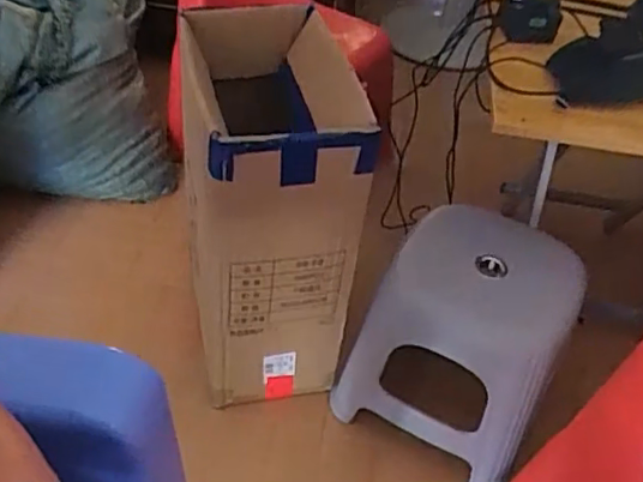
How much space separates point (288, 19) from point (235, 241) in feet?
1.24

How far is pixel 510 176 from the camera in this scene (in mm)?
1585

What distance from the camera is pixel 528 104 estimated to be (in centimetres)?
98.2

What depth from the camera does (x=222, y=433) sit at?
1.14m

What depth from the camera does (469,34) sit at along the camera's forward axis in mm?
1221

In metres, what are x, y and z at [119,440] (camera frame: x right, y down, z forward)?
(-0.121, 0.119, 0.401)

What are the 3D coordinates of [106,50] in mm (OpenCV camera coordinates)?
(-547, -478, 1745)

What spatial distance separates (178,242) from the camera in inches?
59.40

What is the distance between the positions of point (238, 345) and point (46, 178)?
75.5 centimetres

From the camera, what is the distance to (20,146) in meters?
1.50

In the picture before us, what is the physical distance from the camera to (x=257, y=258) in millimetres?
926

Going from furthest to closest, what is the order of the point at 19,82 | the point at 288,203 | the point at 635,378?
the point at 19,82
the point at 288,203
the point at 635,378

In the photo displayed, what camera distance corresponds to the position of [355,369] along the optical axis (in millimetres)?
1086

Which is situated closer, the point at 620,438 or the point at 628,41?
the point at 620,438

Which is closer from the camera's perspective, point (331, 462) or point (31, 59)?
point (331, 462)

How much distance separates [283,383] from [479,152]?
0.70 m

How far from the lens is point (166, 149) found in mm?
1570

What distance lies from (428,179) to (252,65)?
0.90 metres

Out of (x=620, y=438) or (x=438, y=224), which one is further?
(x=438, y=224)

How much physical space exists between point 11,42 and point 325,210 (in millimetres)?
976

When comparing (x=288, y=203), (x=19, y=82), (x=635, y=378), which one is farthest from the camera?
(x=19, y=82)

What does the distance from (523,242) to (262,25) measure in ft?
1.70

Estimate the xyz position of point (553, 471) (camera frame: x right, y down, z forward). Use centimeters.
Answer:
(27.3, 27.4, 82.5)
